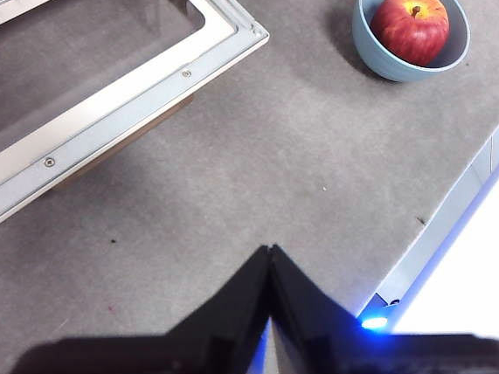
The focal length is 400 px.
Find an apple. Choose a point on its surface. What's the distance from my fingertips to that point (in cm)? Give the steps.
Where the fingertips would meet: pixel (271, 273), depth ≈ 12.3 cm
Apple: pixel (411, 20), depth ≈ 37.8 cm
Forward = object depth - fingertip depth = 37.8 - 12.3 = 25.5 cm
Right of the fingertips ≈ 13.4 cm
Down from the fingertips ≈ -17.9 cm
Total distance = sqrt(forward^2 + right^2 + down^2) = sqrt(25.5^2 + 13.4^2 + (-17.9)^2) = 33.9 cm
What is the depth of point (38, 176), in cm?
26.7
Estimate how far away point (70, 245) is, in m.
0.300
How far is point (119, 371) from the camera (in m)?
0.052
